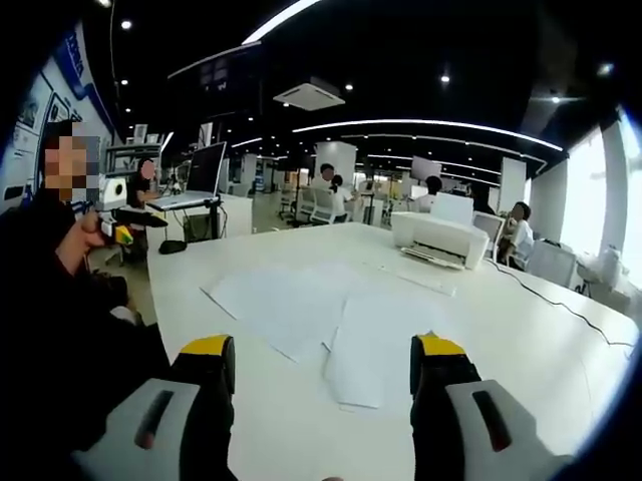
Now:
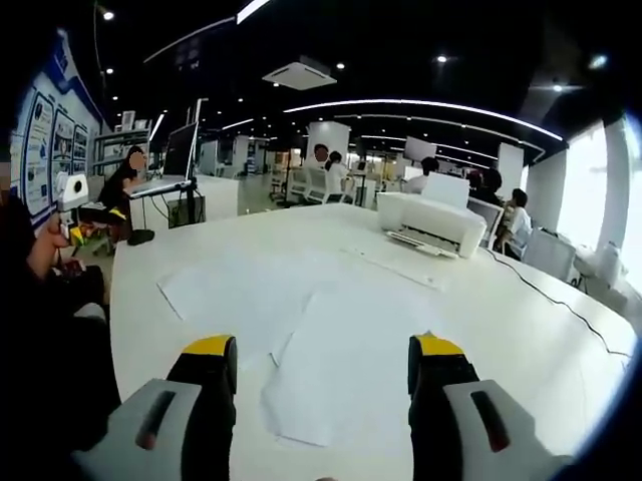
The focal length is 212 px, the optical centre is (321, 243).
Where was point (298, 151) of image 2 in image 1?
[306, 171]
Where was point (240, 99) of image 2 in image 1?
[250, 118]
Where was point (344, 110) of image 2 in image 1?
[351, 130]
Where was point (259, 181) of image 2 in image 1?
[267, 200]
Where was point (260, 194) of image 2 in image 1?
[268, 213]
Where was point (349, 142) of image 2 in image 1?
[356, 162]
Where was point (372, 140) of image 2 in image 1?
[378, 160]
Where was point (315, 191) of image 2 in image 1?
[320, 212]
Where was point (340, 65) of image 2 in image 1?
[349, 86]
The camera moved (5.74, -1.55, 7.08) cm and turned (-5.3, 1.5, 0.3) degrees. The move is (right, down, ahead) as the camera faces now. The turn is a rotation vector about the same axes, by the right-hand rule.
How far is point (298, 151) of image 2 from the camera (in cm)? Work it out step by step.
Same point in image 1: (306, 171)
Lens distortion: too large to triangulate
Estimated depth: about 474.7 cm
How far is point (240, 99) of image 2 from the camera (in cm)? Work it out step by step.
Same point in image 1: (250, 118)
Lens distortion: too large to triangulate
Estimated depth: about 377.0 cm
